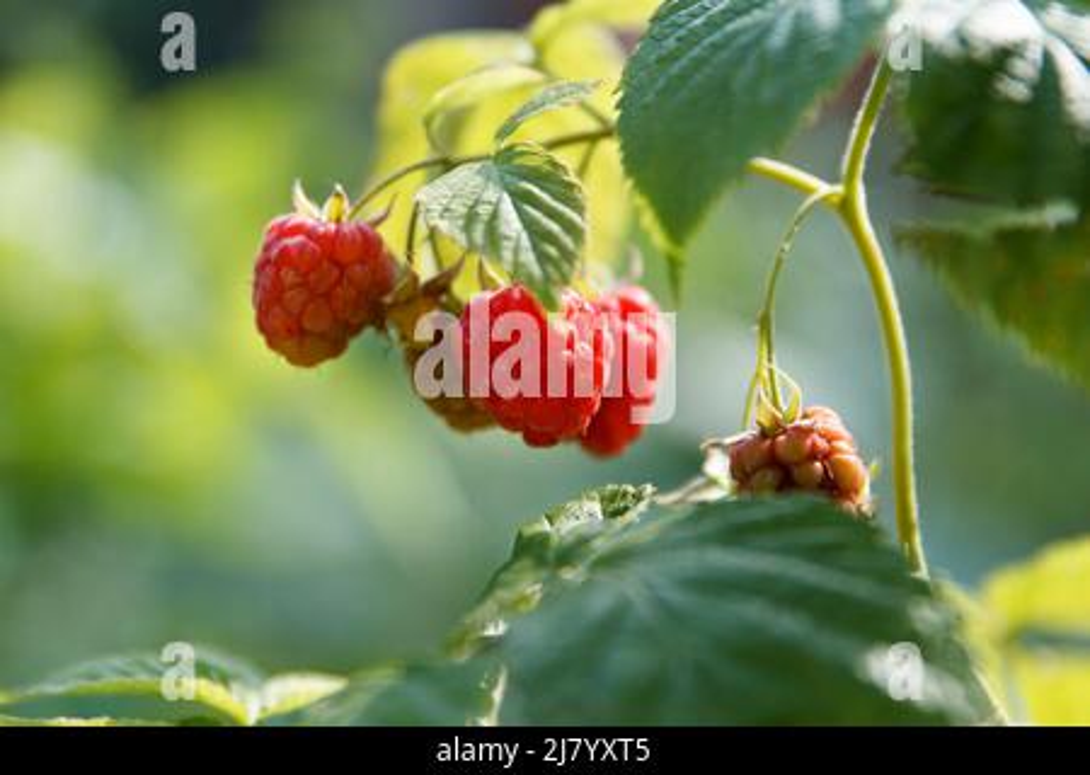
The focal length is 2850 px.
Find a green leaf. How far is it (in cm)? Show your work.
Pixel: (737, 630)
Endpoints: (505, 635), (955, 626)
Span in the image = √((955 − 505)² + (635 − 626)²) = 450 px
Physical span ≈ 4.5 cm
Distance from the camera = focal length × physical span / span in the image = 2850 × 4.5 / 450 = 28.5 cm
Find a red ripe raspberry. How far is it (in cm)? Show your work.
Pixel: (628, 371)
Endpoints: (611, 456), (643, 289)
Span in the image = √((643 − 611)² + (456 − 289)²) = 170 px
Physical span ≈ 2.2 cm
Distance from the camera = focal length × physical span / span in the image = 2850 × 2.2 / 170 = 36.9 cm
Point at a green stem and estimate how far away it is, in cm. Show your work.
Pixel: (887, 313)
Endpoints: (882, 61), (916, 570)
Span in the image = √((916 − 882)² + (570 − 61)²) = 510 px
Physical span ≈ 5.9 cm
Distance from the camera = focal length × physical span / span in the image = 2850 × 5.9 / 510 = 33.0 cm
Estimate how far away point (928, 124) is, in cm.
29.7
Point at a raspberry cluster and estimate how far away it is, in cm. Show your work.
Pixel: (495, 349)
Endpoints: (257, 262), (650, 398)
Span in the image = √((650 − 257)² + (398 − 262)²) = 416 px
Physical span ≈ 5.2 cm
Distance from the camera = focal length × physical span / span in the image = 2850 × 5.2 / 416 = 35.6 cm
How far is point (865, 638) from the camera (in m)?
0.28
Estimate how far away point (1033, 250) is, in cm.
36.3
